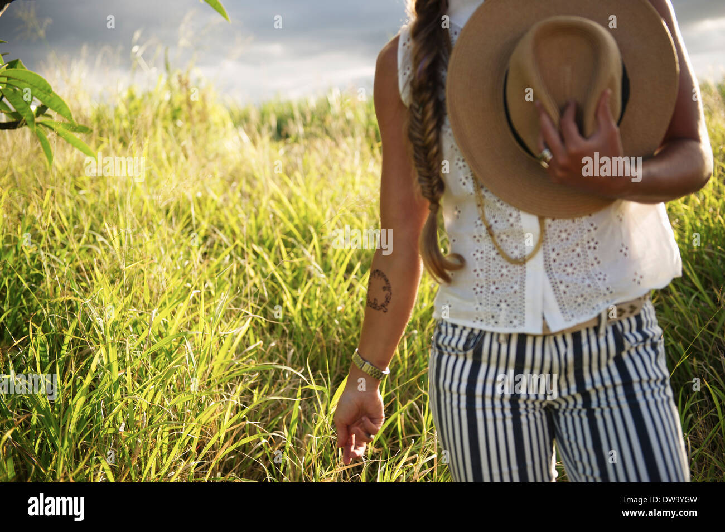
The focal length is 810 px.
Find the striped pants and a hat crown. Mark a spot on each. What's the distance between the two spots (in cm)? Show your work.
Striped pants: pixel (557, 404), depth ≈ 121.2 cm
Hat crown: pixel (562, 75), depth ≈ 117.6 cm
Difference across the image ≈ 48.2 cm
Depth difference = 121.2 − 117.6 = 3.6 cm
Total distance = √(difference across the image² + depth difference²) = √(48.2² + 3.6²) = 48.3 cm
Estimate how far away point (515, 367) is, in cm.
120.5
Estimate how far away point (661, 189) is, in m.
1.16
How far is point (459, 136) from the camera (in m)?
1.24
